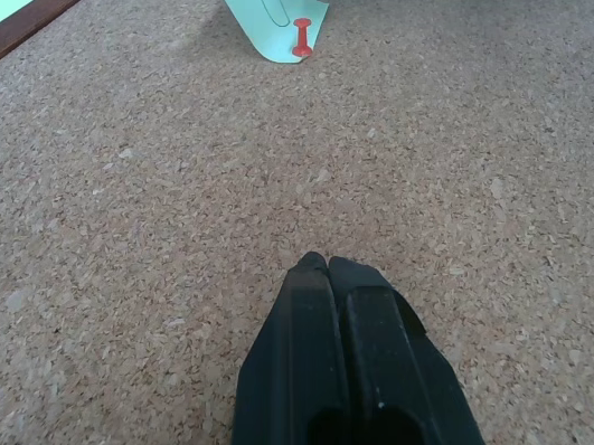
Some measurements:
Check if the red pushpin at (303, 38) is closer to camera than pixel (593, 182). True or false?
False.
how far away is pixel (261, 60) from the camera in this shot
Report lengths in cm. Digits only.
17.4
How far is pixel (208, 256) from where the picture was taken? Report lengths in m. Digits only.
0.114
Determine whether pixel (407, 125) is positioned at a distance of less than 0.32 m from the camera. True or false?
True.
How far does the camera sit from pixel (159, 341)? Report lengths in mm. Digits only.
100
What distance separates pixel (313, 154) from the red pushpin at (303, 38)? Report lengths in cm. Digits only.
6.2
